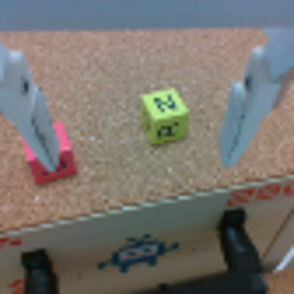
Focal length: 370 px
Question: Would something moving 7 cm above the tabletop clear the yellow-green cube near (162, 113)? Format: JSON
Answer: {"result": true}

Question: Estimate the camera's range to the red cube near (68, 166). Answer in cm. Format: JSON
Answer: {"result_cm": 32}

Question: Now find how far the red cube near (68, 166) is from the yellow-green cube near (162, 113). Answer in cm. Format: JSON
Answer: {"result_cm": 10}

